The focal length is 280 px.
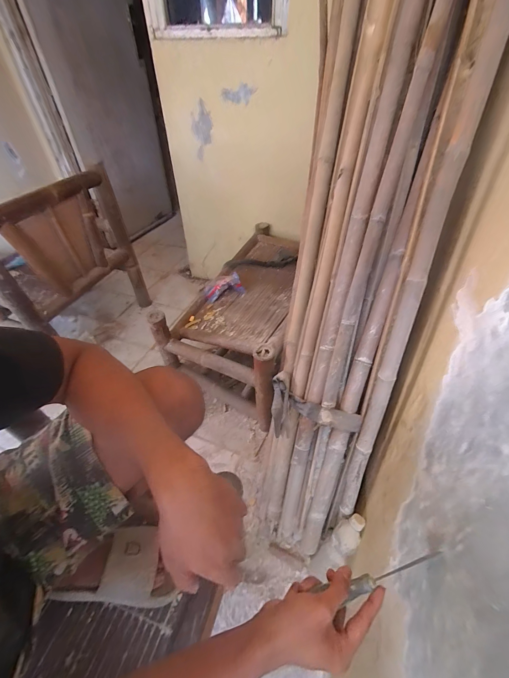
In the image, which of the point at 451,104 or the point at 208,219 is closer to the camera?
the point at 451,104

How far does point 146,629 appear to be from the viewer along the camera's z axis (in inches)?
18.78

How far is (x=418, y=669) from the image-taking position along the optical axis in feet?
1.067

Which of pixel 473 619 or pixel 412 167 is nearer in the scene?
pixel 473 619

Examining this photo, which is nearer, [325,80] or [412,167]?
[412,167]

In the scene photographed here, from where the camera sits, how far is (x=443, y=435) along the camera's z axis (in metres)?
0.429

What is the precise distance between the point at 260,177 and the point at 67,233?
3.065 ft

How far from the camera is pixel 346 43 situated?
660mm

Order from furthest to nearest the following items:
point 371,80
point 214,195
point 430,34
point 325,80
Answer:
point 214,195 > point 325,80 > point 371,80 > point 430,34

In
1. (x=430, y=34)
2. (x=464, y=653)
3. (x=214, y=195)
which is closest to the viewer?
(x=464, y=653)

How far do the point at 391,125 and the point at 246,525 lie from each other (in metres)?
1.072

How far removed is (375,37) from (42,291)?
133.9 centimetres

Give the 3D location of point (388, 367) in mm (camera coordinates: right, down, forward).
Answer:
(290, 62, 615)

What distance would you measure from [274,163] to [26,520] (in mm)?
1599

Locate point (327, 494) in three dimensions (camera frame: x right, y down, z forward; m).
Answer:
(0.191, 0.406, 0.742)

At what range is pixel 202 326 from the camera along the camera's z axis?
1025 mm

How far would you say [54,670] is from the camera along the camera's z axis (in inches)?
17.68

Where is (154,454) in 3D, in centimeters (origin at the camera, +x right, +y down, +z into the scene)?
(-9.4, 10.8, 26.6)

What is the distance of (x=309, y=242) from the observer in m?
0.747

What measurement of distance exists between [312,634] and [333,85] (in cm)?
99.1

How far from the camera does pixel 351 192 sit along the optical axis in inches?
25.11

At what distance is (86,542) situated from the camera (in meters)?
0.373

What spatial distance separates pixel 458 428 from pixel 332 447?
0.375 metres
